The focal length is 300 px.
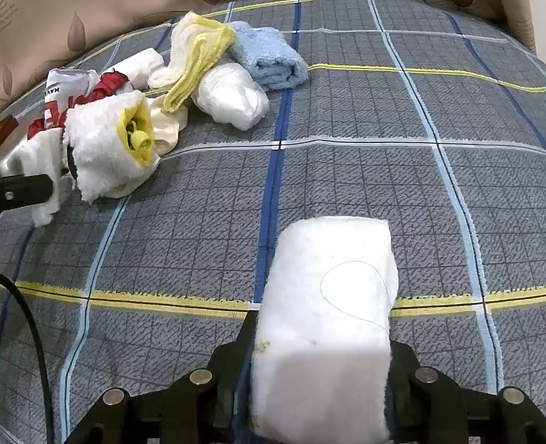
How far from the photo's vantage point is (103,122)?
14.7 cm

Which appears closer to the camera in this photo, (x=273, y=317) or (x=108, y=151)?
(x=273, y=317)

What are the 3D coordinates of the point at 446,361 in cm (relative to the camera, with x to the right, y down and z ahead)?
(7.0, 5.7, 9.9)

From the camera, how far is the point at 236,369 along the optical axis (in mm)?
79

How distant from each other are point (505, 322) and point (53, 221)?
300mm

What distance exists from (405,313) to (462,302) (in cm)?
2.8

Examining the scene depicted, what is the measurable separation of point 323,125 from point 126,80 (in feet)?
0.642

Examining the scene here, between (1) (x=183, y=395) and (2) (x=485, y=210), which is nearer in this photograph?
(1) (x=183, y=395)

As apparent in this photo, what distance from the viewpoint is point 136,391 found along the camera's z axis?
11.2 cm

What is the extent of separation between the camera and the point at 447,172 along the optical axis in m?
0.157

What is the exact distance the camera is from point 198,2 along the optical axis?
16.17 inches

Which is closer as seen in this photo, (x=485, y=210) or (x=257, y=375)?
(x=257, y=375)

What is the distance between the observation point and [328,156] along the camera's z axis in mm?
178

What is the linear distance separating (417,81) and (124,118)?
229 millimetres

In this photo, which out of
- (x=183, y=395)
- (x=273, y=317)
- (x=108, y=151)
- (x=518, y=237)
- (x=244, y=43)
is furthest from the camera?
(x=244, y=43)

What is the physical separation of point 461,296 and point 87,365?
0.622ft

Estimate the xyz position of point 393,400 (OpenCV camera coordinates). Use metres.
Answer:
(0.031, 0.047, 0.065)

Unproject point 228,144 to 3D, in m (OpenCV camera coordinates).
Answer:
(-0.031, -0.052, 0.199)

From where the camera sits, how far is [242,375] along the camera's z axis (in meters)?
0.078

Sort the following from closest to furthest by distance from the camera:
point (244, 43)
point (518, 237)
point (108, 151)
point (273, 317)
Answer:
1. point (273, 317)
2. point (518, 237)
3. point (108, 151)
4. point (244, 43)

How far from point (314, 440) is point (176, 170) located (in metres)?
0.174

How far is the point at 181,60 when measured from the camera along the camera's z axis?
0.612 ft

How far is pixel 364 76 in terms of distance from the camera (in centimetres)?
23.4
